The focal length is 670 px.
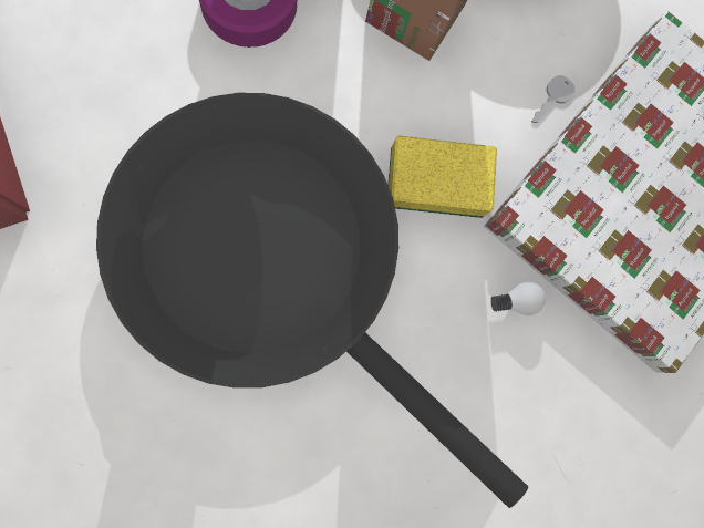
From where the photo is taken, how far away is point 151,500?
0.536 metres

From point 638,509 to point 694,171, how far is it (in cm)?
29.6

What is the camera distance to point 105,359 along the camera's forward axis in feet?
1.798

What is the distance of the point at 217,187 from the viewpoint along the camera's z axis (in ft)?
1.882

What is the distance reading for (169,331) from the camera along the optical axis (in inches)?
21.30

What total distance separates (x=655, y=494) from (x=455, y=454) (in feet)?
0.662

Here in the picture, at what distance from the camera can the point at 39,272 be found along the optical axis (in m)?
0.552

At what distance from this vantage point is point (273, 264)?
1.868 feet

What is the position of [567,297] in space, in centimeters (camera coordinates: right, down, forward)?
(19.0, 2.9, 59.3)

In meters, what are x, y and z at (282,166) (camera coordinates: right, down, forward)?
(-0.061, -0.085, 0.582)

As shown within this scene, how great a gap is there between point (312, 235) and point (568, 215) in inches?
8.62

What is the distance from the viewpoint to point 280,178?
22.85 inches

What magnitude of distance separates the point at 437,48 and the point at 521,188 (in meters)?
0.157

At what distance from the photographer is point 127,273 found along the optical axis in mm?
538

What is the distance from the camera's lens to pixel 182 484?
0.540 m

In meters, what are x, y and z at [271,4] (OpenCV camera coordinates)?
(-0.069, -0.223, 0.570)

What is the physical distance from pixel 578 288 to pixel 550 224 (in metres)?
0.058
